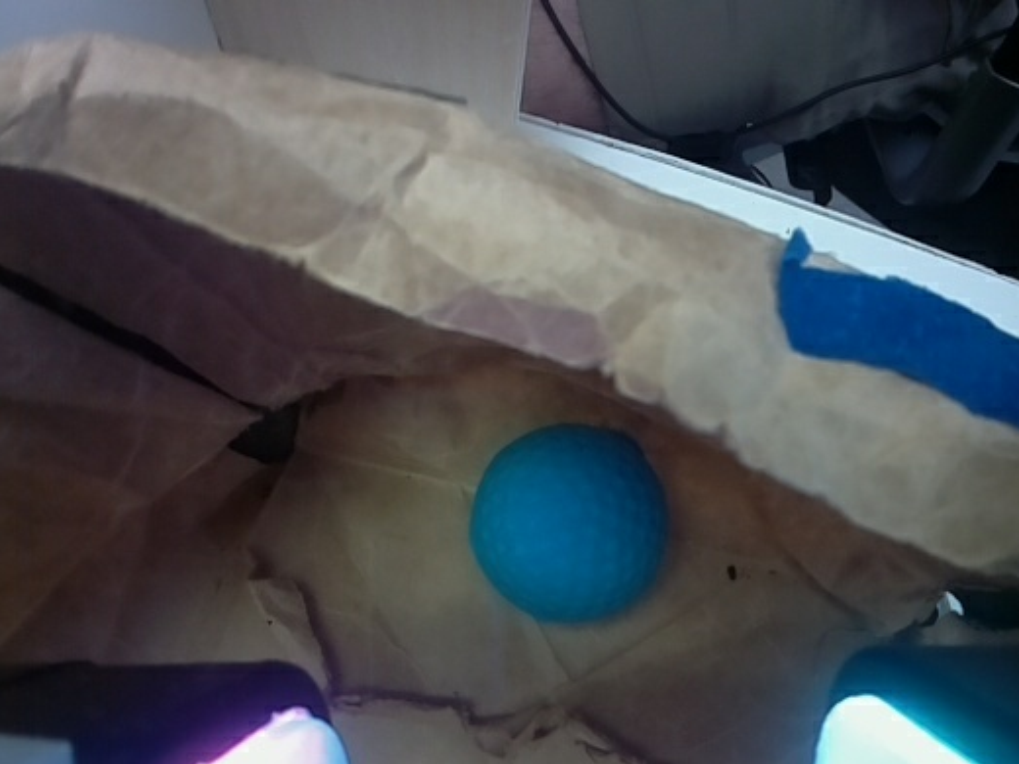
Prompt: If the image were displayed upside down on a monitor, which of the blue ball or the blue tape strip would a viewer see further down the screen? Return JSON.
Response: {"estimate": "the blue tape strip"}

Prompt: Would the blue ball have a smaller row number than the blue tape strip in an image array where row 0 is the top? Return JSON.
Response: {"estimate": "no"}

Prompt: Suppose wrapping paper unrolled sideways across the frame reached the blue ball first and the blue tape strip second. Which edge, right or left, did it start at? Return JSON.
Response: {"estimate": "left"}

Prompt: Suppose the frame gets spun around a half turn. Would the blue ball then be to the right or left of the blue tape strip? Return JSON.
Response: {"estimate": "right"}

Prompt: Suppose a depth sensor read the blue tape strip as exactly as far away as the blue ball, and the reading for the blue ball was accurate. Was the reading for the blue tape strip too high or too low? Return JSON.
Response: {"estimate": "too high"}

